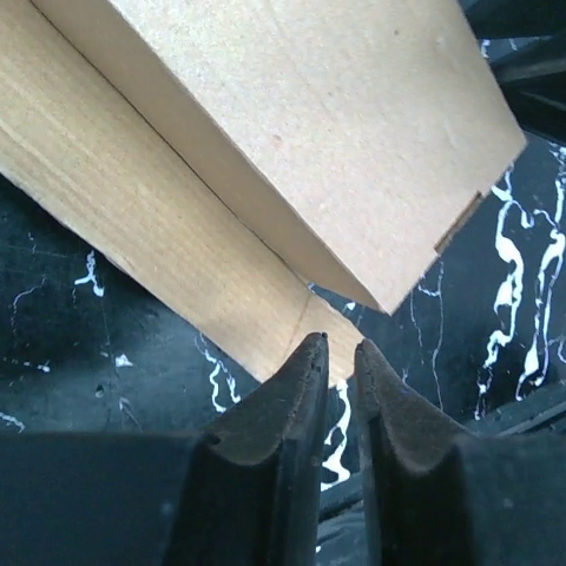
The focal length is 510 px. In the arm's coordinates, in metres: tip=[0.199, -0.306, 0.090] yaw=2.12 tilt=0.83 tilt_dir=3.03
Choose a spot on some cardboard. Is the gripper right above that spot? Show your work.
Cardboard: at (323, 103)
Where the gripper would land: (243, 295)
Offset right in the image ~ 0.007 m
Offset up in the image ~ 0.069 m
Image right, in the arm's axes = (cos(yaw), sin(yaw)) = (cos(2.12), sin(2.12)) = (-0.522, 0.853)
Image up, in the arm's axes = (-sin(yaw), cos(yaw)) = (-0.853, -0.522)
Move = offset right * image right + offset up * image up = 0.007 * (-0.522, 0.853) + 0.069 * (-0.853, -0.522) = (-0.063, -0.030) m
Goal = tip + move = (0.199, -0.306) + (-0.063, -0.030) = (0.136, -0.336) m
Length of the move = sqrt((-0.063)**2 + (-0.030)**2) = 0.070 m
Lined up (within 0.02 m)? 0.070 >= 0.02, so no
